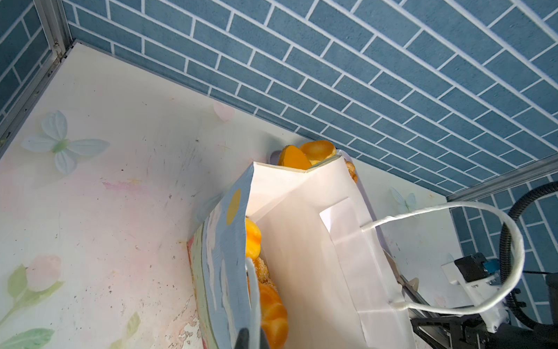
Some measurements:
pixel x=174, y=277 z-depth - 35.3 cm
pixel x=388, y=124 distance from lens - 66.6 cm
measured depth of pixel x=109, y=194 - 36.0 cm
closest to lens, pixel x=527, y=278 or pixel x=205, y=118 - Pixel x=205, y=118
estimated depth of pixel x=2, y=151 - 31.5 cm
